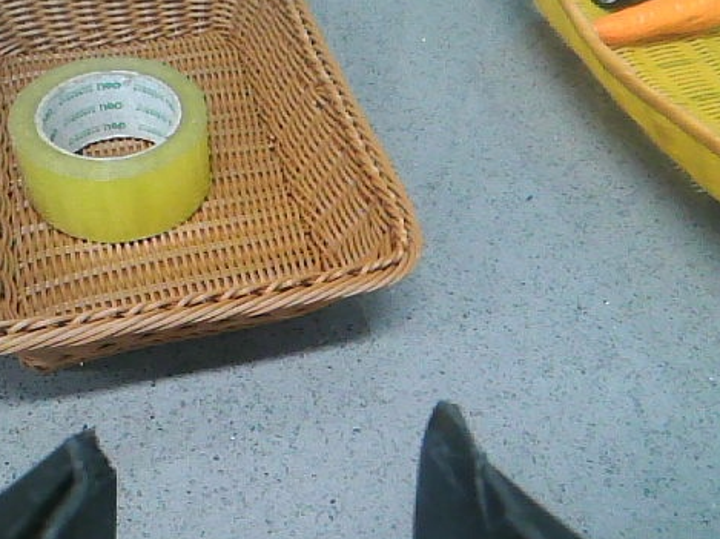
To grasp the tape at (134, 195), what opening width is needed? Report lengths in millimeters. ~104 millimeters
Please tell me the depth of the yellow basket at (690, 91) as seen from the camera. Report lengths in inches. ~22.4 inches
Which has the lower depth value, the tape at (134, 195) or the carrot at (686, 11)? The tape
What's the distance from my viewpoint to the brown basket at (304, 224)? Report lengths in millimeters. ~455 millimeters
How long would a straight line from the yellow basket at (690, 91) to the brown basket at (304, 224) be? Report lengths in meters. ~0.333 meters
